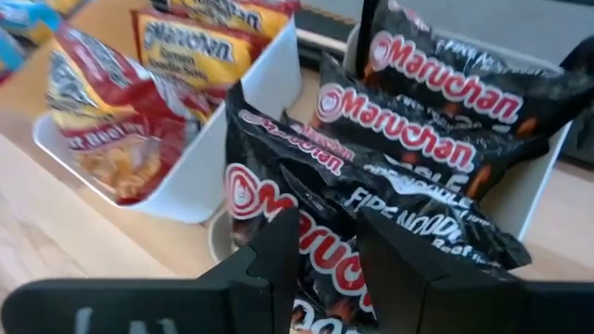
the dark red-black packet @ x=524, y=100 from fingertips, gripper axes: right 11.1 centimetres / up 3.4 centimetres / forward 6.8 centimetres
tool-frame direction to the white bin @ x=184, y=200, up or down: down
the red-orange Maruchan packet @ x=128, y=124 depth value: 20.0 centimetres
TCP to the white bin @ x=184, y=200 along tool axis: 9.9 centimetres
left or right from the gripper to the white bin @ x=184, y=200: left
